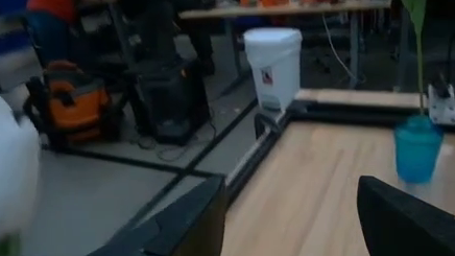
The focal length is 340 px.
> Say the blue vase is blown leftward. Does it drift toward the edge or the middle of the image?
the middle
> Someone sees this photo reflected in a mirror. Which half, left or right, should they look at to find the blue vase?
left
